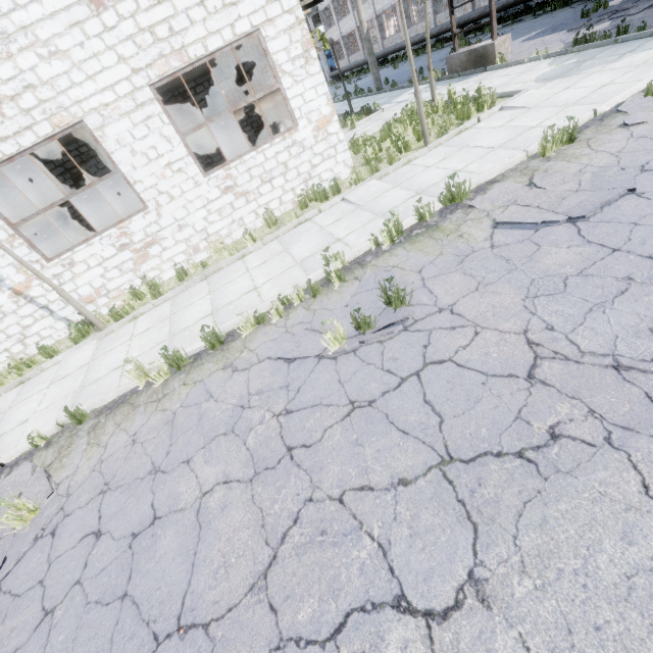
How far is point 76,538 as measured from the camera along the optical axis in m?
3.70

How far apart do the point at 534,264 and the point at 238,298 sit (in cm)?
510

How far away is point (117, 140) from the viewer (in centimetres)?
761

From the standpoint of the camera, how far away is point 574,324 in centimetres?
321

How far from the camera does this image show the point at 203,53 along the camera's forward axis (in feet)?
24.3

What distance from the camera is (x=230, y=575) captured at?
9.02 feet

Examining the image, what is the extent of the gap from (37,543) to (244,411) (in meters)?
2.84

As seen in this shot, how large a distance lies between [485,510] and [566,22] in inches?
805

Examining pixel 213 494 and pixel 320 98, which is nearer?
pixel 213 494

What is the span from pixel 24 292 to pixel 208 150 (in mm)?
11183

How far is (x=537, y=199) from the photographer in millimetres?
5027

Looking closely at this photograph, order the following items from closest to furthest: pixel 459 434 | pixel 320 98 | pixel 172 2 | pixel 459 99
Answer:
1. pixel 459 434
2. pixel 172 2
3. pixel 320 98
4. pixel 459 99

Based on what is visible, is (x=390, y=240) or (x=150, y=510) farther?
(x=390, y=240)

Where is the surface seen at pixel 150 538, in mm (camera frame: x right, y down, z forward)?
(-1790, 2153, 3320)

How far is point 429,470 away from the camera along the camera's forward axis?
2.74 metres

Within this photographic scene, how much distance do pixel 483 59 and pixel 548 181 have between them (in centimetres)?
1185

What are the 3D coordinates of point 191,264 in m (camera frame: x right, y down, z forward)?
(-3.70, -1.69, 8.94)

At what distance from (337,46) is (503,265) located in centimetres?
5523

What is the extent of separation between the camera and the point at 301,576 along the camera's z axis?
253 cm

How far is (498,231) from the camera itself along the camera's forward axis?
4.85 m

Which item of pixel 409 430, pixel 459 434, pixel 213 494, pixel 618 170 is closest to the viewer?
pixel 459 434

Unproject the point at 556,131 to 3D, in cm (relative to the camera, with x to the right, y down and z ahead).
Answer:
(439, -373, 623)

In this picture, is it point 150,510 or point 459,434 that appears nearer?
point 459,434
